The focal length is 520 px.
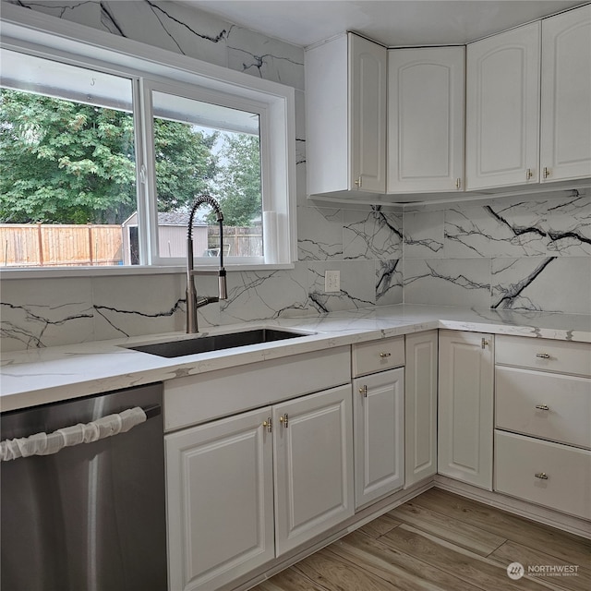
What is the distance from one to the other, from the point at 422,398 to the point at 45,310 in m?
1.69

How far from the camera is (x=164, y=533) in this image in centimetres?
154

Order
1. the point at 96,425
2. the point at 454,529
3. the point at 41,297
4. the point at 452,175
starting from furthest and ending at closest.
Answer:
1. the point at 452,175
2. the point at 454,529
3. the point at 41,297
4. the point at 96,425

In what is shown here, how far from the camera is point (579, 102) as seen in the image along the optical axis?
7.44ft

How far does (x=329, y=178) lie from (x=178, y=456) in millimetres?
1566

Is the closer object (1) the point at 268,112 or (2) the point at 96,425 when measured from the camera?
(2) the point at 96,425

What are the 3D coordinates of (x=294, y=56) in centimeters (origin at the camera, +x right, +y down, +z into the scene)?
(-1, -121, 262)

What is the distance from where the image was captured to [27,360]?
162 cm

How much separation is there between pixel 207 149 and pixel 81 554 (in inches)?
68.1

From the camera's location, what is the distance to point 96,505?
1.38 meters

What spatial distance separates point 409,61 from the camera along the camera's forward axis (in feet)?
8.65

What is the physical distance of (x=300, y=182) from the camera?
2680mm

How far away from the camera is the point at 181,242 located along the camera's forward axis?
2.32 metres

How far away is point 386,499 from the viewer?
2.39m

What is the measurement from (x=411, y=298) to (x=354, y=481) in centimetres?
145

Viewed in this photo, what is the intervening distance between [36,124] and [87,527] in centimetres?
140

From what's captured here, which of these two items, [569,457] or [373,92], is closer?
[569,457]

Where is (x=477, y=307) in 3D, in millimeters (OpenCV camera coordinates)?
(1052, 67, 2986)

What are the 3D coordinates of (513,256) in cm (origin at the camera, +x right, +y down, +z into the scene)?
(120, -21, 284)

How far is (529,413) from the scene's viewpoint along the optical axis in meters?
2.24

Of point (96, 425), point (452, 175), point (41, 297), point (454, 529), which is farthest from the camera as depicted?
point (452, 175)

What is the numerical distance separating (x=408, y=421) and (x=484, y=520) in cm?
53

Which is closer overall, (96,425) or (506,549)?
(96,425)
